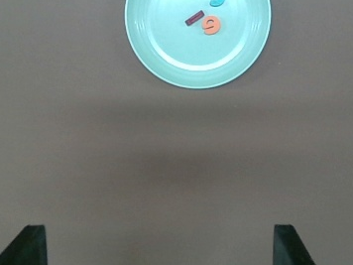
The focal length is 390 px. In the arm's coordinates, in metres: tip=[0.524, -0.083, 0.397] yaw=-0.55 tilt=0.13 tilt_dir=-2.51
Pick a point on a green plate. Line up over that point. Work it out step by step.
Green plate: at (164, 48)
Where the gripper would land: (191, 75)
Offset right in the image ≈ -0.038 m
Offset up in the image ≈ 0.037 m
Image right, in the arm's axes = (cos(yaw), sin(yaw)) = (cos(-0.55), sin(-0.55)) = (0.853, -0.523)
Image up, in the arm's axes = (-sin(yaw), cos(yaw)) = (0.523, 0.853)
Move = offset right · image right + offset up · image up = -0.038 · (0.853, -0.523) + 0.037 · (0.523, 0.853) = (-0.013, 0.051) m
New position = tip + move = (0.524, -0.083) + (-0.013, 0.051) = (0.511, -0.032) m
Distance to move = √((-0.013)² + 0.051²) = 0.053 m
Already lined up (within 0.02 m)? 0.053 ≥ 0.02, so no
